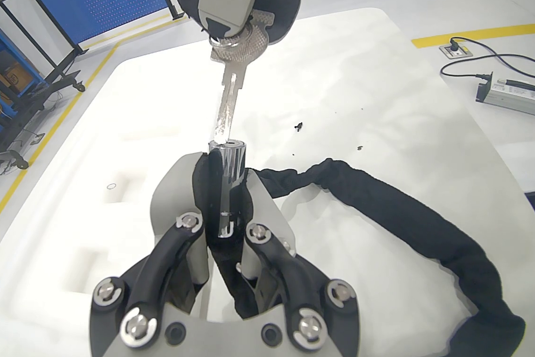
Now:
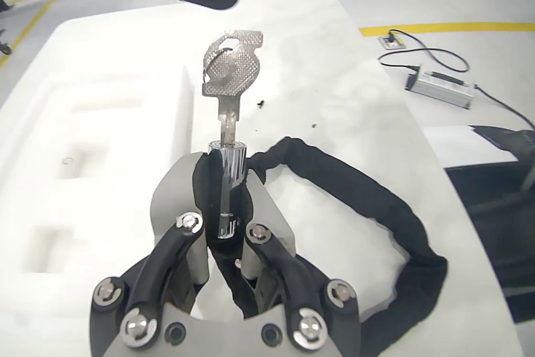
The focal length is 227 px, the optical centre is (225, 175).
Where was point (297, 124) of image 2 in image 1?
[341, 147]
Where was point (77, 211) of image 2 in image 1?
[114, 235]
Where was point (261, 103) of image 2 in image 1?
[299, 125]
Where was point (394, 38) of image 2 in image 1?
[457, 46]
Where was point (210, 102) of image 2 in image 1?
[247, 127]
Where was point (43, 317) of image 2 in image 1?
[74, 336]
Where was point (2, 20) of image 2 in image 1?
[78, 62]
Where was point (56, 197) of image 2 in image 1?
[99, 220]
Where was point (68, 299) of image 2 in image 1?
hidden
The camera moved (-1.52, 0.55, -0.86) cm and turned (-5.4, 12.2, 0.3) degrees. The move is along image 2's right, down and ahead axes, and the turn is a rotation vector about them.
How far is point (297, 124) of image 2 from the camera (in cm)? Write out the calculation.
In image 1: (341, 147)
Lens distortion: small
Without the rotation = (341, 147) rotated by (5.4, -12.2, -0.3) degrees = (286, 128)
Parallax in x = 286 - 297 = -11 px
Pixels from centre = 286 - 225 = 61 px
Depth = (focal length · move right - pixels from centre · move ahead) / parallax = (227 · (-1.52) - 61 · (-0.86)) / (-11) = (-345.04 - (-52.46)) / (-11) = -292.58 / (-11) = 26.6 cm
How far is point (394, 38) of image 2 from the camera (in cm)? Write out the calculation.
In image 1: (457, 46)
Lens distortion: too large to triangulate
Estimated depth ≈ 126.4 cm
